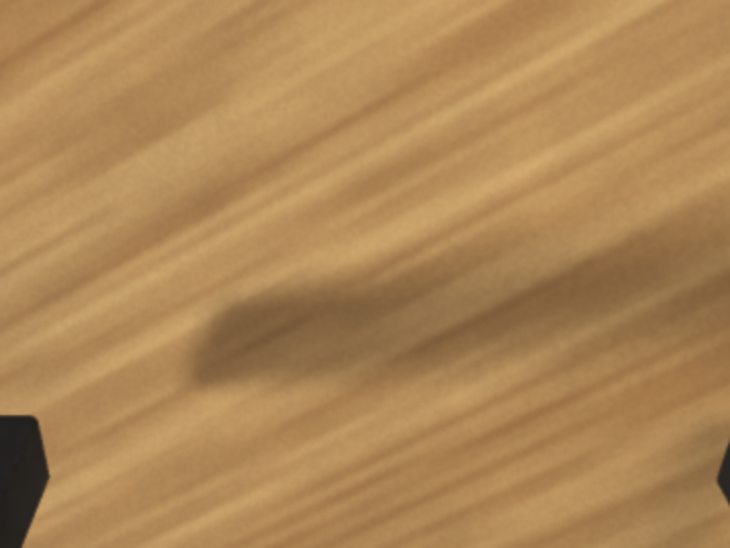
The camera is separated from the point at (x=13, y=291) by fourteen centimetres.
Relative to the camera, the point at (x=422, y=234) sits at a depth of thirteen centimetres.
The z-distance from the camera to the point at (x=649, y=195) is twelve centimetres.
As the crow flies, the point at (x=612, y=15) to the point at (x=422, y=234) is four centimetres.
